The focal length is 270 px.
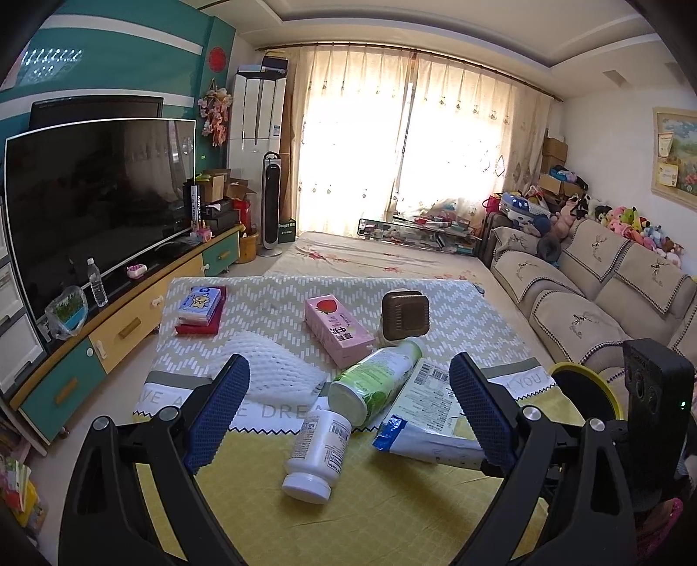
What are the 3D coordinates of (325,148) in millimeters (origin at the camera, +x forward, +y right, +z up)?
(2599, -221, 1482)

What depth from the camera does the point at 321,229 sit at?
2945 millimetres

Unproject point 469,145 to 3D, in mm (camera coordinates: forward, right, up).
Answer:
(2359, 1313, 1511)

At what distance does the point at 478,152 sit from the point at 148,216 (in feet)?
10.037

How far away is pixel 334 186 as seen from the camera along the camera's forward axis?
2778 millimetres

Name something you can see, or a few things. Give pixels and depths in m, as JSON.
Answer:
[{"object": "yellow tablecloth", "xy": [392, 514], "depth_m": 0.173}, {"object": "white pill bottle", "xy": [318, 453], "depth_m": 0.189}]

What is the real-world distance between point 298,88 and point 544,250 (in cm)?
292.3

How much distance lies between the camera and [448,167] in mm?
2513

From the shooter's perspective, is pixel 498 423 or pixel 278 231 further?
pixel 278 231

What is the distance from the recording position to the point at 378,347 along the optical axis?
0.388 meters

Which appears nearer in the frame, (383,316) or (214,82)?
(383,316)

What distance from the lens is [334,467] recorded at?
7.11 inches

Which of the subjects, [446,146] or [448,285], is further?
[446,146]

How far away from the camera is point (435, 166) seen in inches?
99.52

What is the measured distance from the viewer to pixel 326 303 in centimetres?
41.0

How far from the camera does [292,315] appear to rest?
0.434 m

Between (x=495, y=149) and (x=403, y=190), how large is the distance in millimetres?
1189

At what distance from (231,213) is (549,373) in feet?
7.325
